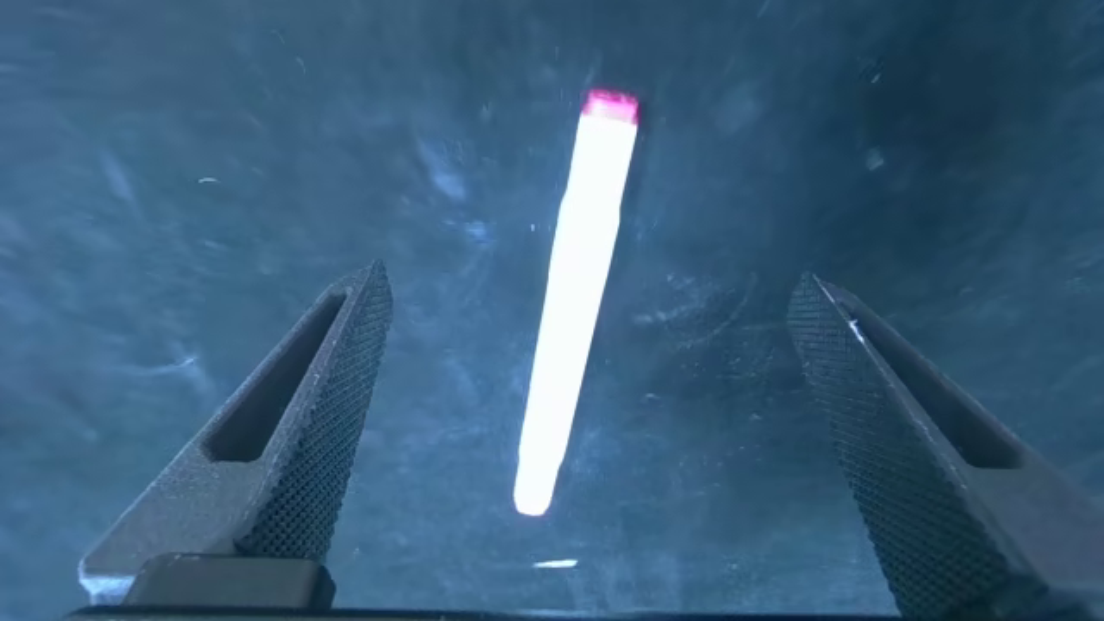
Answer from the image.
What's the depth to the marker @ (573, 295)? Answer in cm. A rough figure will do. 17 cm
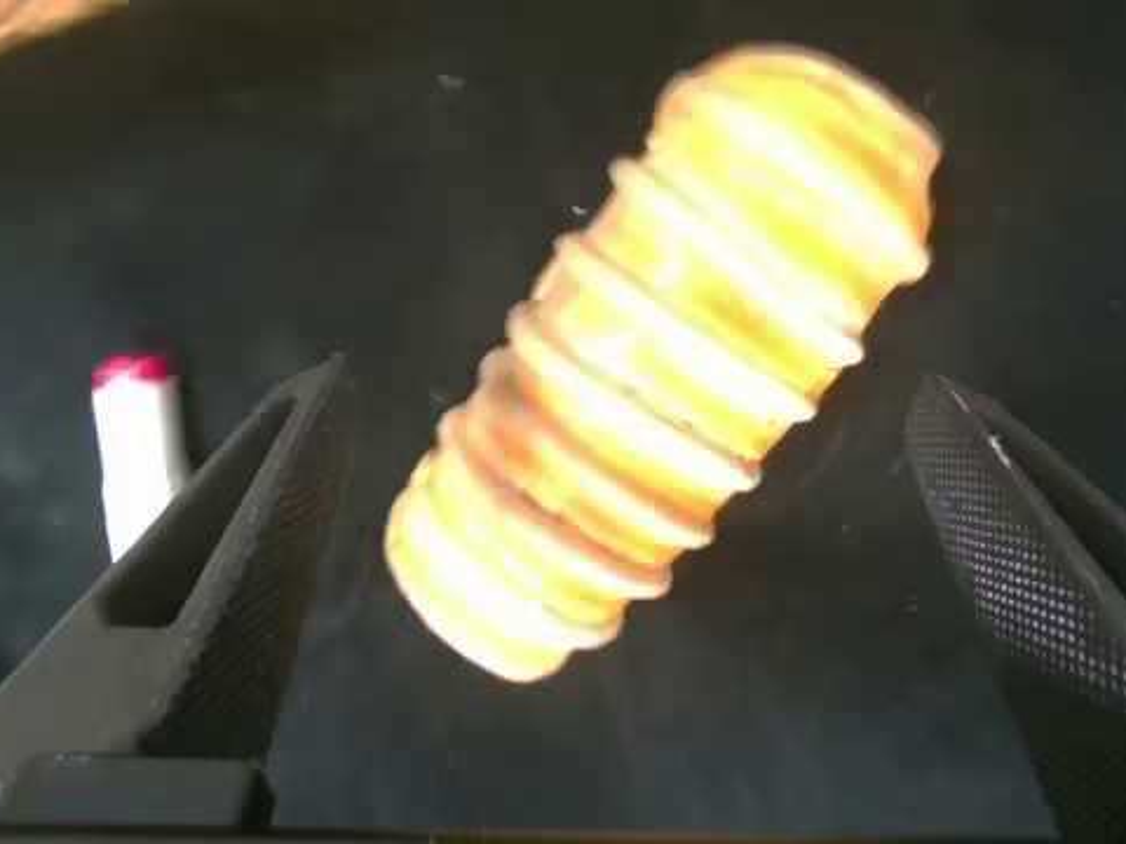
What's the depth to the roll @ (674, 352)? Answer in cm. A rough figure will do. 14 cm
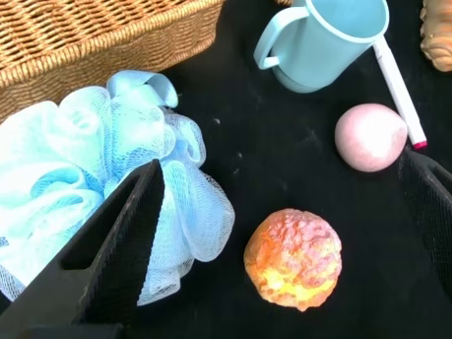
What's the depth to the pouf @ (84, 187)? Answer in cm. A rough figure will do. 15 cm
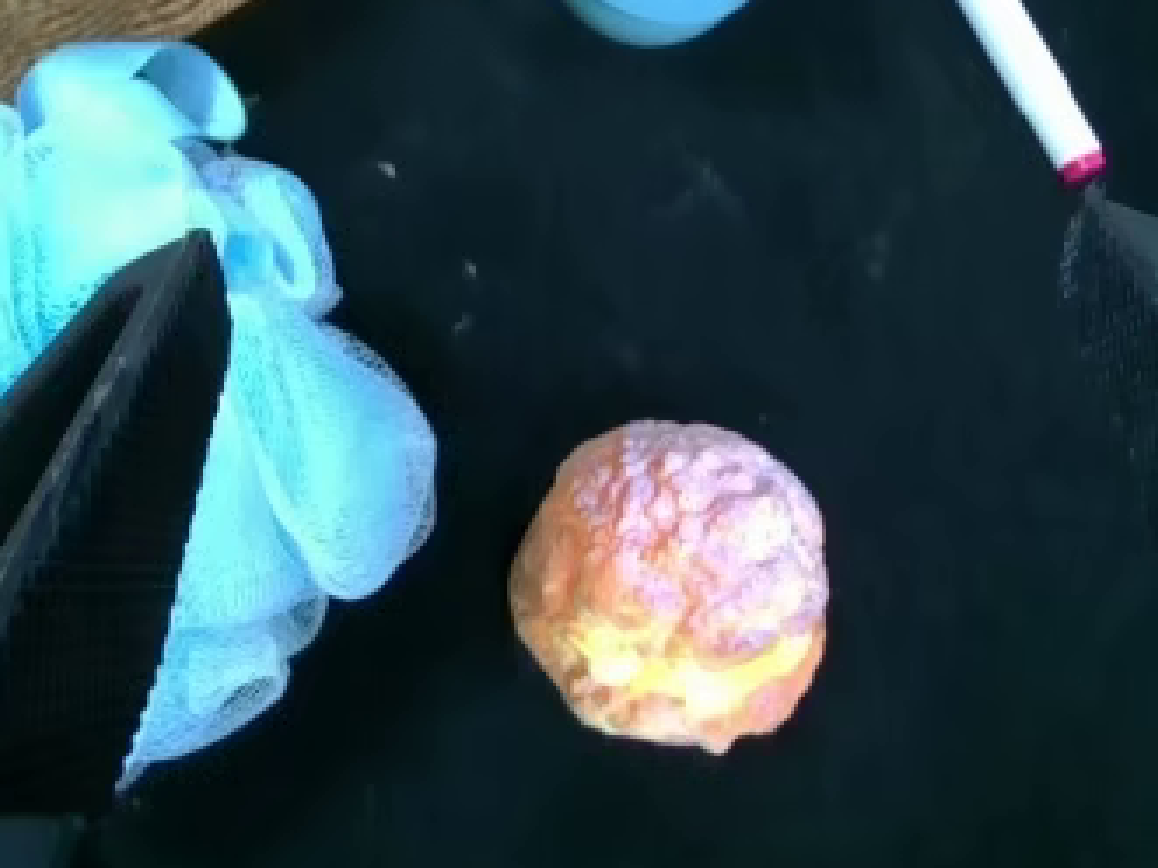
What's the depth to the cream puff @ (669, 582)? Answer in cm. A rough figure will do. 24 cm
